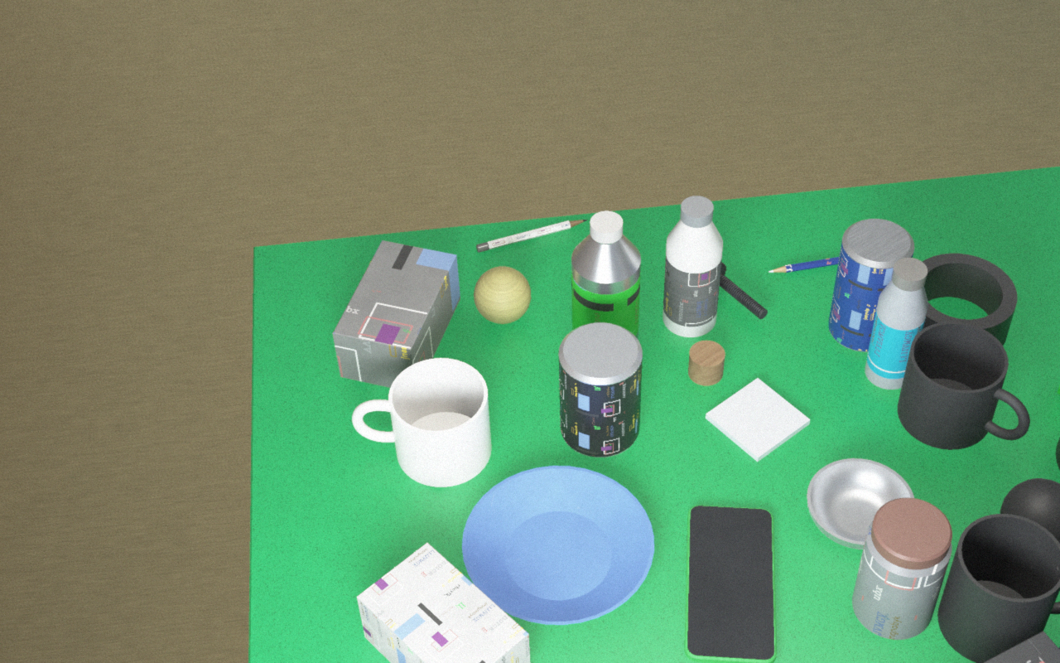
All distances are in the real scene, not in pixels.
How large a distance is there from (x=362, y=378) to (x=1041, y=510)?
629 millimetres

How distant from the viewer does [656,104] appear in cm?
272.3

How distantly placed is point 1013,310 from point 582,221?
445 millimetres

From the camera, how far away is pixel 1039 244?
1.579 meters

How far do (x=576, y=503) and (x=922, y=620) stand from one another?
312 millimetres

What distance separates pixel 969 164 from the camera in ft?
8.499

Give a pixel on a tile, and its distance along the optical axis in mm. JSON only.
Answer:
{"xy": [758, 419], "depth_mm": 1423}

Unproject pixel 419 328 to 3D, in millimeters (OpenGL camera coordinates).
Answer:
(-104, 3, -1436)

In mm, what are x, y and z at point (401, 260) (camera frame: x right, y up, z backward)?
(-126, 69, -1499)

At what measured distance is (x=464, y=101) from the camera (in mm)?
2745

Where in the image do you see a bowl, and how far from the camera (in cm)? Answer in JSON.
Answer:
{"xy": [852, 498], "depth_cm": 136.2}

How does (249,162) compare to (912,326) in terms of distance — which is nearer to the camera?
(912,326)

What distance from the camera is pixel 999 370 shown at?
4.549ft

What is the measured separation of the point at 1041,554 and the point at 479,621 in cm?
45.7

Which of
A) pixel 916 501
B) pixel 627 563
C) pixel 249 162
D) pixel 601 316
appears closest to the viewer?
pixel 916 501

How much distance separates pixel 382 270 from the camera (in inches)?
58.66

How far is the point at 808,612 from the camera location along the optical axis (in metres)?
1.287

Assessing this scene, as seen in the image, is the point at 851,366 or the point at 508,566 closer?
the point at 508,566

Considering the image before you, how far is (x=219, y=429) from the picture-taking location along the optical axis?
7.353ft
